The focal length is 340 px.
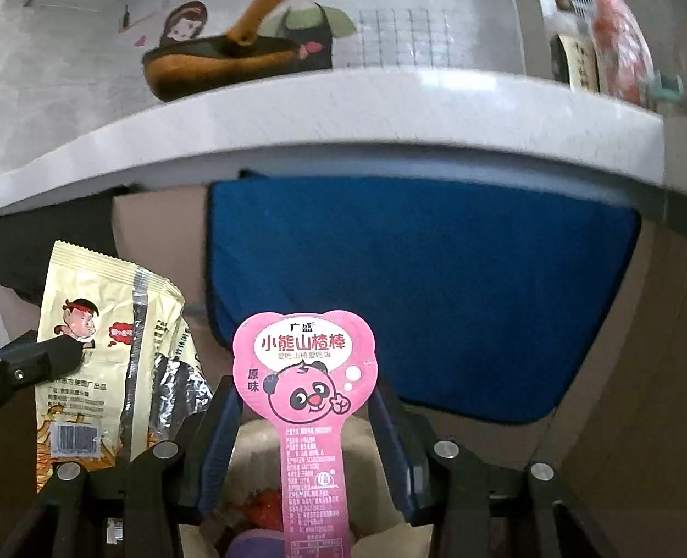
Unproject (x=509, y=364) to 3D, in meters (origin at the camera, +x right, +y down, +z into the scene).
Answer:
(0.148, 0.072, 0.266)

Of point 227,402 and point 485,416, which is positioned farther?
point 485,416

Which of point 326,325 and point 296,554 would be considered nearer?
point 296,554

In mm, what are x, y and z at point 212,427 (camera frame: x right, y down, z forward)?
(-35, 40, 81)

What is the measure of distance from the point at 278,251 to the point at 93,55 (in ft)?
4.280

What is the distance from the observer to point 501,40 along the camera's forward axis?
0.584 meters

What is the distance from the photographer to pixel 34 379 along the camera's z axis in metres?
0.100

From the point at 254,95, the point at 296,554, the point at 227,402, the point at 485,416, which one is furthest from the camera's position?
the point at 485,416

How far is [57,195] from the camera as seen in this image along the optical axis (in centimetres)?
36.6

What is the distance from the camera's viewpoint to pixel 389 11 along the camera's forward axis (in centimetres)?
62.2

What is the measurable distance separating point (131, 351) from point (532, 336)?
0.957 feet

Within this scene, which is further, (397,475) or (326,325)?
(326,325)

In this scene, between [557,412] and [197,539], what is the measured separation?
14.22 inches

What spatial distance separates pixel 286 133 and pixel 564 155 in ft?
0.650

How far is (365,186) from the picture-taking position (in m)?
0.250

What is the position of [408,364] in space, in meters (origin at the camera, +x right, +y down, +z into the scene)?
(0.059, 0.076, 0.293)

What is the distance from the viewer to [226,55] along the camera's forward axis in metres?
0.412

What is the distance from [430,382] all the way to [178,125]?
321 mm

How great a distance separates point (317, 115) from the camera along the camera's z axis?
21.8 centimetres

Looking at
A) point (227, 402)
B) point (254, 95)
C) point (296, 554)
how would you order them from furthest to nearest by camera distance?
point (254, 95) → point (227, 402) → point (296, 554)

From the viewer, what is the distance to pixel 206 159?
0.295 m

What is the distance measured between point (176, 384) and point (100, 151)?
0.278 meters

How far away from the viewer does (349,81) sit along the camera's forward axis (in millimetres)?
203
